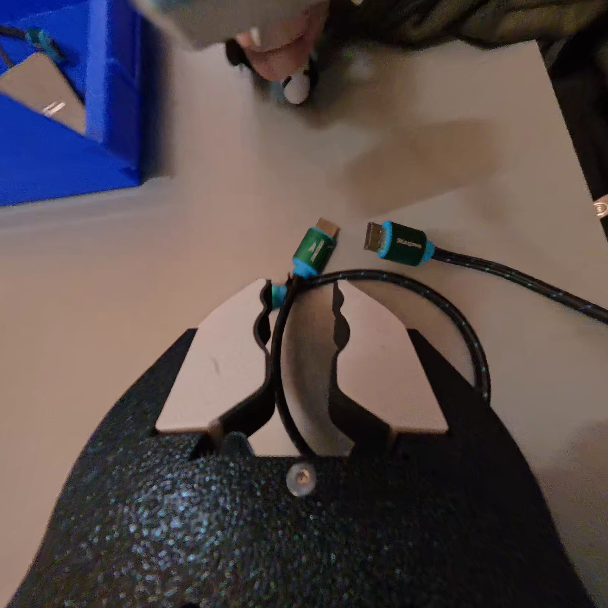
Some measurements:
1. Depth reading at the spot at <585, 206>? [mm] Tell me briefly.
159 millimetres or so.
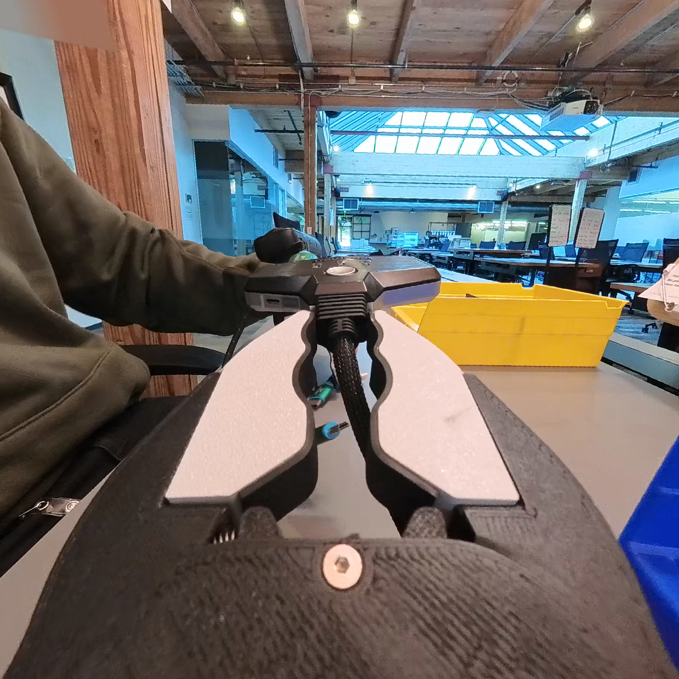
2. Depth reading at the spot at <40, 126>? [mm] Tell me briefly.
2700 millimetres or so.
